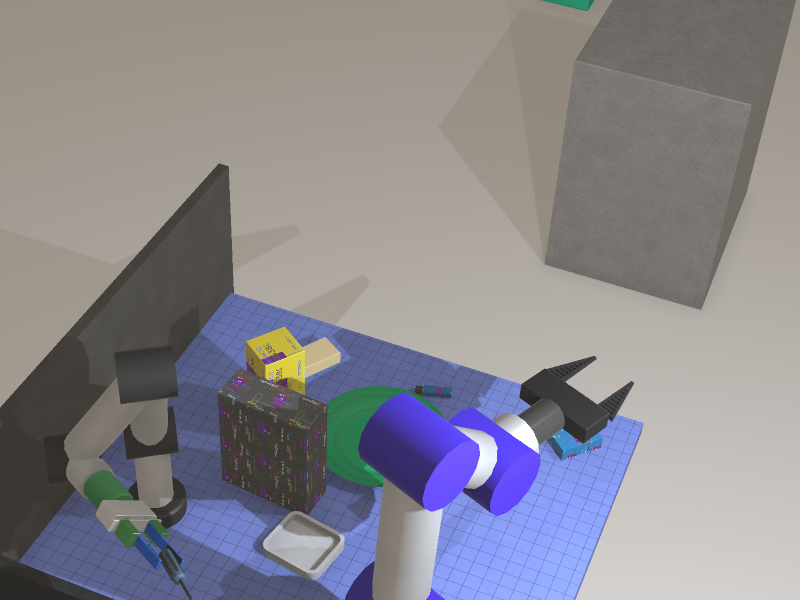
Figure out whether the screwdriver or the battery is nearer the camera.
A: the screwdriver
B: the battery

A: the screwdriver

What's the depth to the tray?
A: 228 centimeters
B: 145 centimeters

A: 228 centimeters

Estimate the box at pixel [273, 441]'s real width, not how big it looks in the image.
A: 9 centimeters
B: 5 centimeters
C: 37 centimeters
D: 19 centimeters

D: 19 centimeters

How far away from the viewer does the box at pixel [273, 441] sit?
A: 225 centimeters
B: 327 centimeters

A: 225 centimeters

